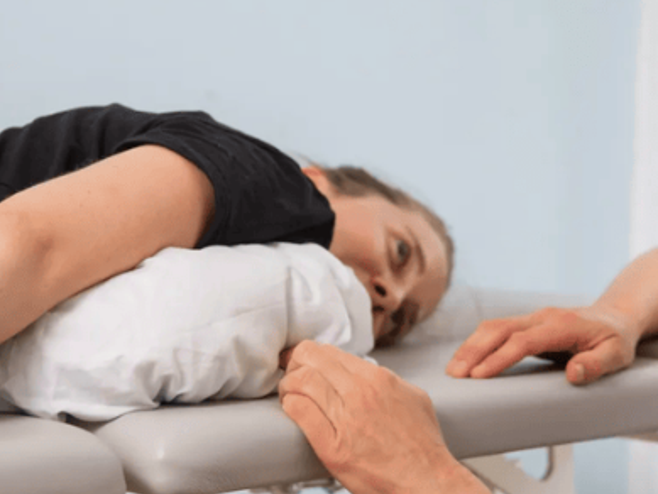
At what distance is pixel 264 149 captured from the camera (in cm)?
136

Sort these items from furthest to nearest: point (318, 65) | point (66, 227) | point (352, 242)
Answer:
point (318, 65) > point (352, 242) > point (66, 227)

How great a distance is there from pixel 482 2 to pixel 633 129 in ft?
1.75

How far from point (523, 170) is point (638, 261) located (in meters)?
1.43

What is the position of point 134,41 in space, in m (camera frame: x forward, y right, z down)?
(2.61, -0.41, -0.43)

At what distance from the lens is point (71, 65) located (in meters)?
2.57

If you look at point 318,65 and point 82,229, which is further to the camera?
point 318,65

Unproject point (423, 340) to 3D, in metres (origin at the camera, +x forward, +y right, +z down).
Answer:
(1.72, 0.13, 0.13)

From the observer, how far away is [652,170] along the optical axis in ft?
9.72

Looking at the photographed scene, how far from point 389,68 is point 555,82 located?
47 centimetres

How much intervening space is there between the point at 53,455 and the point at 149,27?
178cm

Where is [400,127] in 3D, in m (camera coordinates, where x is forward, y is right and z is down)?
(2.89, 0.17, -0.28)

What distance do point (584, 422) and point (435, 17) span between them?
1.78 m

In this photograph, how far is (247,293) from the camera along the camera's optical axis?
3.76ft

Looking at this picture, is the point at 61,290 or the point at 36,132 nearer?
the point at 61,290

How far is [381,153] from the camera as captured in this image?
288cm

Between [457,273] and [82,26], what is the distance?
3.69 ft

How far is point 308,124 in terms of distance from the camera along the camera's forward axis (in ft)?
9.11

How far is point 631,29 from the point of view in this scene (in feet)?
10.3

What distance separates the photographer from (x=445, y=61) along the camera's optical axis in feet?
9.65

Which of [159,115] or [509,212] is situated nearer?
[159,115]

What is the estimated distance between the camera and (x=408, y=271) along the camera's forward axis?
1.63 m

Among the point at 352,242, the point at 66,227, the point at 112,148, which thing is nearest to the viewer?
the point at 66,227
